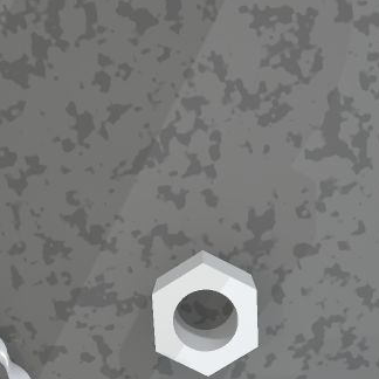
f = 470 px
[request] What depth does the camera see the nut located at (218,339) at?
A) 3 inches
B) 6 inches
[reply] B
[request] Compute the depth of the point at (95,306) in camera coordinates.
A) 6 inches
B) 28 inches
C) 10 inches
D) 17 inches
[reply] A
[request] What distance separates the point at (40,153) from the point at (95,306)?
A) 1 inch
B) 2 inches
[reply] B
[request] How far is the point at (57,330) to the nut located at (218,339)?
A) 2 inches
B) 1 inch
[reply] A
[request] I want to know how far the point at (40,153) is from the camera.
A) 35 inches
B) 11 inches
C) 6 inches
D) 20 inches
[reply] C
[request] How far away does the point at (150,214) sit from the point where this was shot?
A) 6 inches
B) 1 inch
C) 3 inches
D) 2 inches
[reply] A
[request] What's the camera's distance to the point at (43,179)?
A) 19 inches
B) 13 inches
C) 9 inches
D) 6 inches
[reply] D
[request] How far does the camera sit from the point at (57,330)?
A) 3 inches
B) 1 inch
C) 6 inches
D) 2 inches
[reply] C
